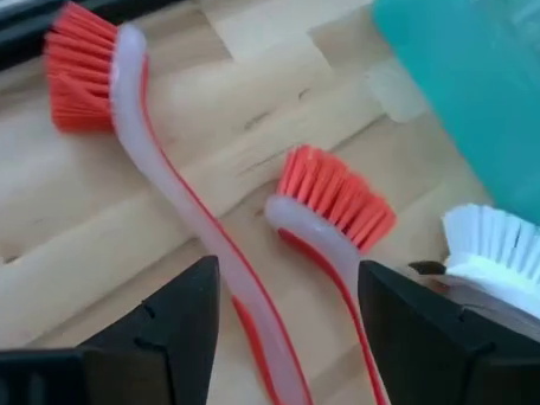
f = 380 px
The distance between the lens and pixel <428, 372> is 7.1 cm.
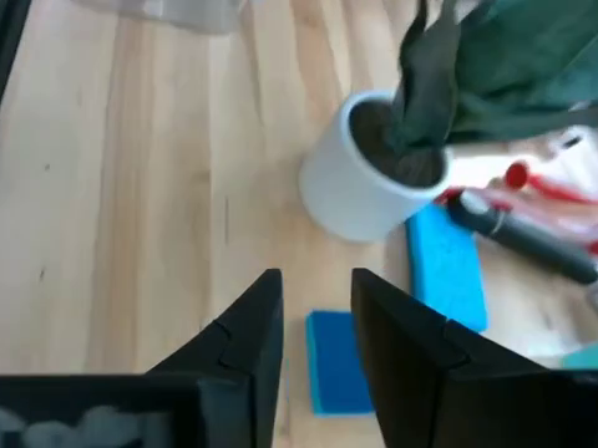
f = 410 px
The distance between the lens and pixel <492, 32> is 20.0 cm.
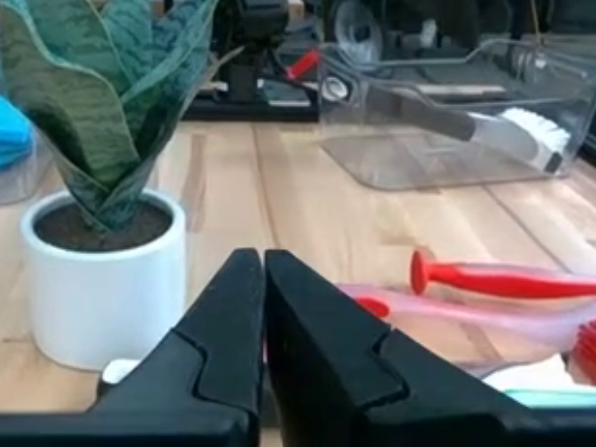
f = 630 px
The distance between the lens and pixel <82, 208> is 34.3 cm.
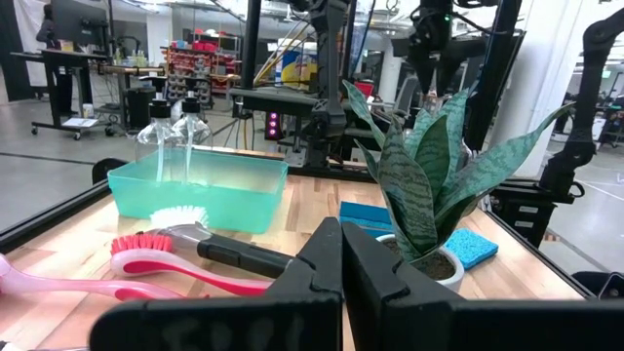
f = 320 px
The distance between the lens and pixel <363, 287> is 7.4 cm.
